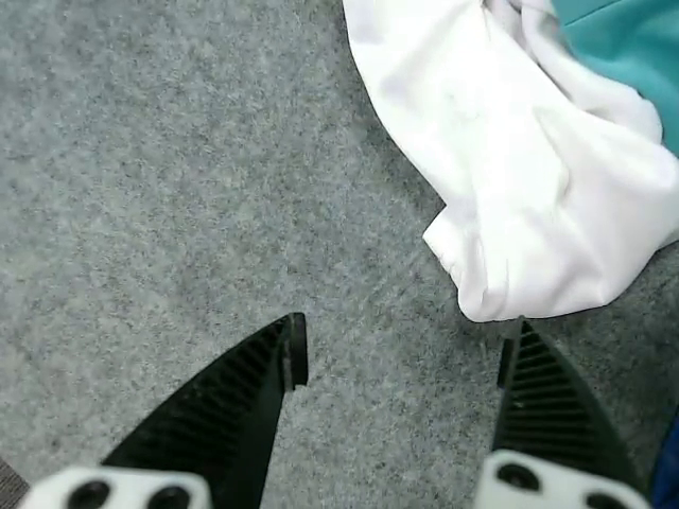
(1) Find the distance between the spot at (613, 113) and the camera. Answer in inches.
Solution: Roughly 6.6 in.
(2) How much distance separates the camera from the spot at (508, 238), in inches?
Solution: Looks like 6.8 in.
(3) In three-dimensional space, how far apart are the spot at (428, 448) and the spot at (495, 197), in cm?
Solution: Roughly 11.3 cm in a straight line.
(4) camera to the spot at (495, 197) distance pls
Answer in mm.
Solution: Approximately 174 mm.
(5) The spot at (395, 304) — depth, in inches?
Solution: I'd say 8.3 in.
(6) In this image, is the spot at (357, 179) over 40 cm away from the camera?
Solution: Nope
